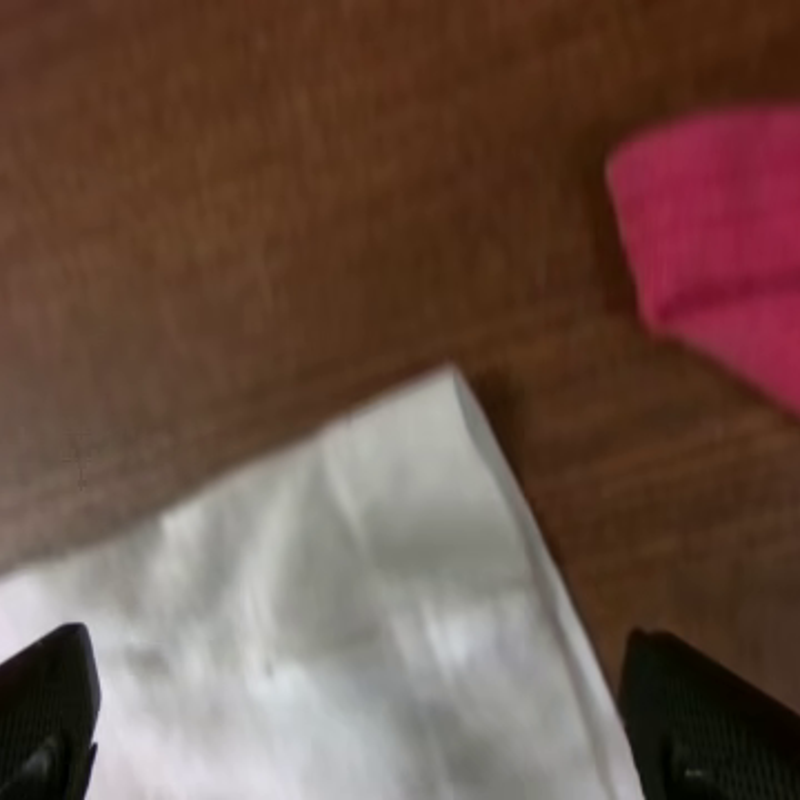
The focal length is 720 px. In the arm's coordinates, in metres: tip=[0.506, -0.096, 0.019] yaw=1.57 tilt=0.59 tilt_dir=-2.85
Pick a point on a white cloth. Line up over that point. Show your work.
White cloth: pixel (345, 656)
Going straight down, the gripper lands at: (407, 624)
Offset right in the image ≈ -0.011 m
Offset up in the image ≈ -0.006 m
Image right, in the arm's axes = (cos(yaw), sin(yaw)) = (cos(1.57), sin(1.57)) = (0.001, 1.000)
Image up, in the arm's axes = (-sin(yaw), cos(yaw)) = (-1.000, 0.001)
Move = offset right × image right + offset up × image up = -0.011 × (0.001, 1.000) + (-0.006) × (-1.000, 0.001) = (0.006, -0.011) m
New position = tip + move = (0.506, -0.096) + (0.006, -0.011) = (0.512, -0.107) m
Length of the move = √(0.006² + (-0.011)²) = 0.013 m
Lined up to begin with (within 0.02 m)? 0.013 < 0.02, so yes
